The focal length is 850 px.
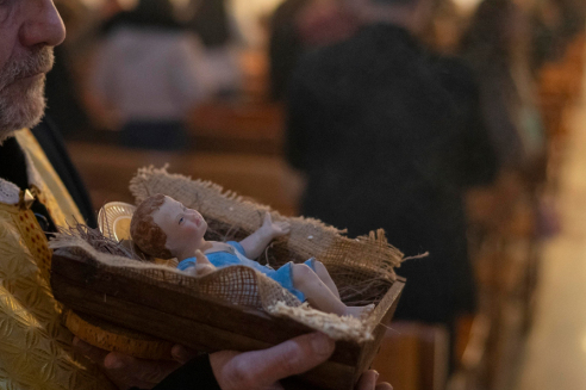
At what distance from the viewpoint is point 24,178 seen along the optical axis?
4.46 ft

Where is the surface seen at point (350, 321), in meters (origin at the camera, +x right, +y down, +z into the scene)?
(0.07, 0.14, 0.99)

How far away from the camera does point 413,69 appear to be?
261 centimetres

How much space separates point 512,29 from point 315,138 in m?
2.26

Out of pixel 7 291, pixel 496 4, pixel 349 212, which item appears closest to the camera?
pixel 7 291

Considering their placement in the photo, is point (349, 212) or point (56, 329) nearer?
point (56, 329)

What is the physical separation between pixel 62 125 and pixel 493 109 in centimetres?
248

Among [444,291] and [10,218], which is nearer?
[10,218]

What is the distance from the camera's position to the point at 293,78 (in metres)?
2.77

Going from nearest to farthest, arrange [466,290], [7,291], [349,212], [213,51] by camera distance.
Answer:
1. [7,291]
2. [349,212]
3. [466,290]
4. [213,51]

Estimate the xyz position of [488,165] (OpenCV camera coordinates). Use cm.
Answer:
(63, -10, 277)

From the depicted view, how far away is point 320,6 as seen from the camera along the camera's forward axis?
550cm

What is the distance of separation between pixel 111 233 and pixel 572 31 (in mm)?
15246

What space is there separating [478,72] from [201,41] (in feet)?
16.8

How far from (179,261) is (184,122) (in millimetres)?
4090

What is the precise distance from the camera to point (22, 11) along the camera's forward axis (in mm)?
1140

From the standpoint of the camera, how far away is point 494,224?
4.48 m

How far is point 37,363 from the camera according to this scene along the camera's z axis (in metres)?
1.17

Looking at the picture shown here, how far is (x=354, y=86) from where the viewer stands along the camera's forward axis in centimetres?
265

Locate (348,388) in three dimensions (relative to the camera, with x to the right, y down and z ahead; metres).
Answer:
(0.06, 0.23, 1.02)

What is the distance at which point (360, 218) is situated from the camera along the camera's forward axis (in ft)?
8.01

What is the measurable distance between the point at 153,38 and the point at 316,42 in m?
1.06

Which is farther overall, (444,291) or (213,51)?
(213,51)
